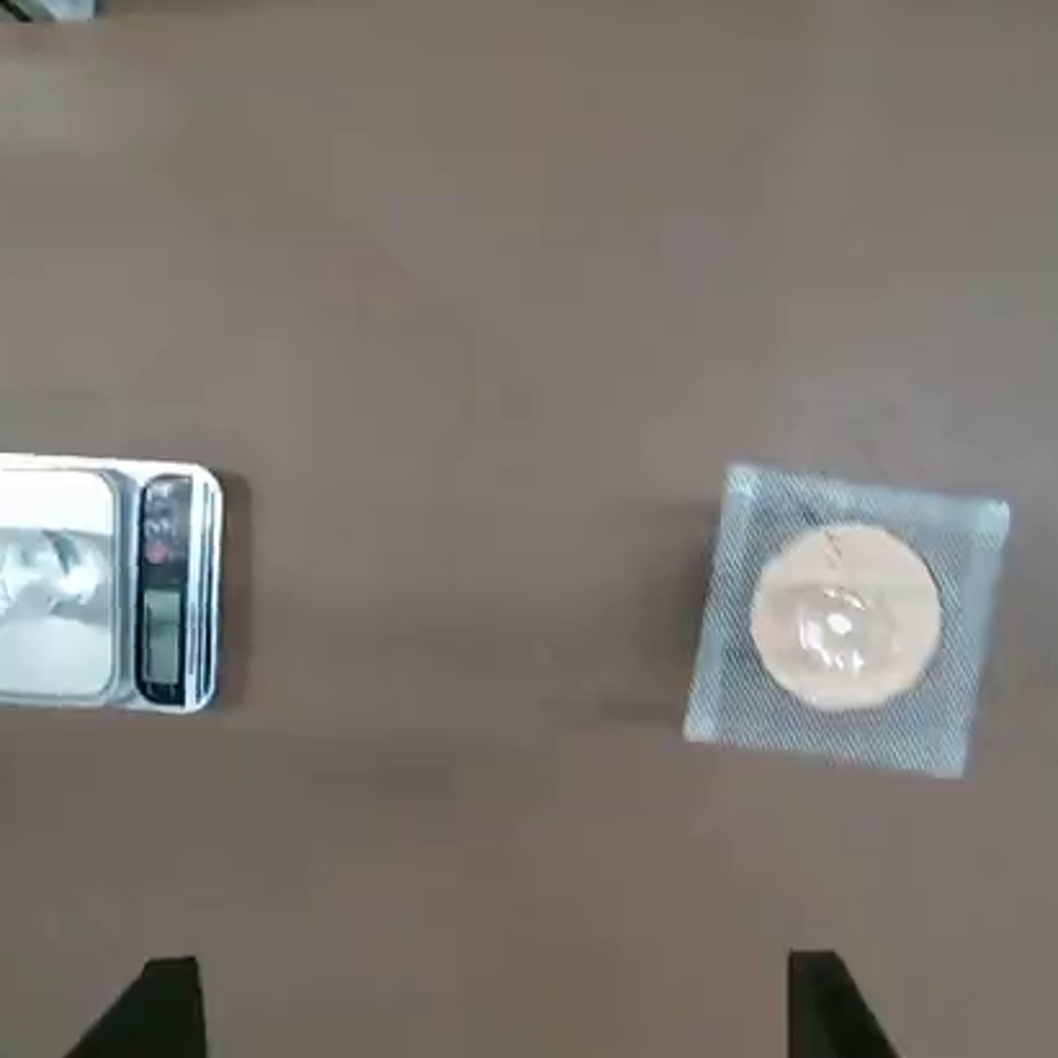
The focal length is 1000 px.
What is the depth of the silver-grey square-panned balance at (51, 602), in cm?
59.1
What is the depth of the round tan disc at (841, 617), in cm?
44.1
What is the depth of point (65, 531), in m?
0.58
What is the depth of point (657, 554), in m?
0.58
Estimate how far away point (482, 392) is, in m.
0.58
